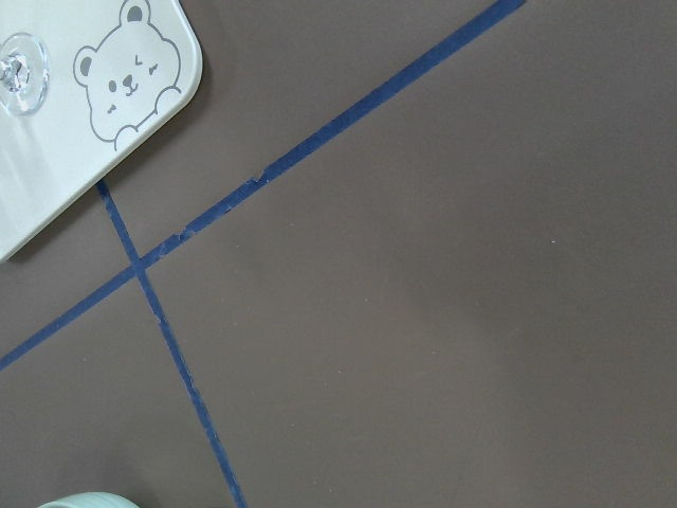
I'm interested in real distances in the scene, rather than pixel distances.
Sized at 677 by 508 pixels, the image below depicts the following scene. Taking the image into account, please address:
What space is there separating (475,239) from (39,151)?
0.376 m

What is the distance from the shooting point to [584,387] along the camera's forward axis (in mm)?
263

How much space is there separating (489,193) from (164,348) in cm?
27.1

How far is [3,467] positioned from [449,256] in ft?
1.625

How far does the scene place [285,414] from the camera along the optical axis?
1.126 feet

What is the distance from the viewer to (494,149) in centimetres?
27.3

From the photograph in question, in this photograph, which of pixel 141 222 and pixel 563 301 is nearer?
pixel 563 301

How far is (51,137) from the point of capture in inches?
16.39

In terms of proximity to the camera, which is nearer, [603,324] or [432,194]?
[603,324]

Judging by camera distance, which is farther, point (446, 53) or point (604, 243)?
point (446, 53)

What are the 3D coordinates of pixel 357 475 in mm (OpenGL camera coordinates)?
(11, -148, -323)

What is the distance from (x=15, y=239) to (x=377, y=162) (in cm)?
35.2

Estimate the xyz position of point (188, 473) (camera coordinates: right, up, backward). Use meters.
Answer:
(-0.119, -0.174, -0.384)

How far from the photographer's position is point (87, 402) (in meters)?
0.427

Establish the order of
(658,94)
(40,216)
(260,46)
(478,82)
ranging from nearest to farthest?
(658,94) < (478,82) < (260,46) < (40,216)

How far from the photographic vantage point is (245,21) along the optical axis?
13.05 inches

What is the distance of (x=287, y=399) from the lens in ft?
1.120

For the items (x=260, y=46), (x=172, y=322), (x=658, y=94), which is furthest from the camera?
(x=172, y=322)

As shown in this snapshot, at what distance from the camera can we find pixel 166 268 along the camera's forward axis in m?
0.377

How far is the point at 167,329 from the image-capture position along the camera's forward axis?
0.382m

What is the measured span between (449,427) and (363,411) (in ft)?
0.182

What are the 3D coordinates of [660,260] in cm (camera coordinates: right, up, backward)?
(16.1, -0.4, -24.4)

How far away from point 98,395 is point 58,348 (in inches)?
2.37
